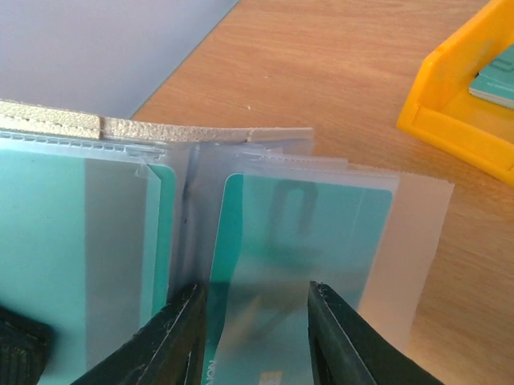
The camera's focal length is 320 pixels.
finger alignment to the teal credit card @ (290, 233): right by 0.009 m, up by 0.024 m
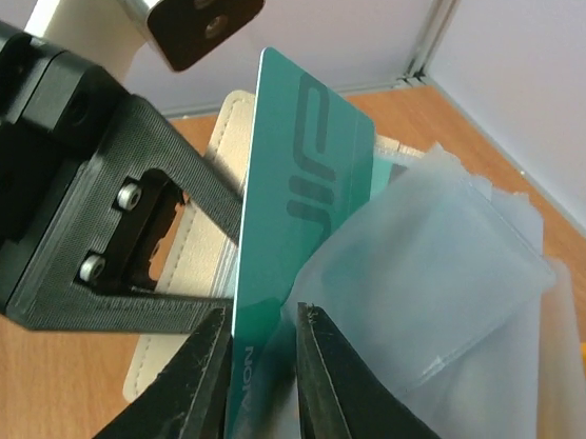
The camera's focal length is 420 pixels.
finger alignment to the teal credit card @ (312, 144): right by 0.012 m, up by 0.034 m
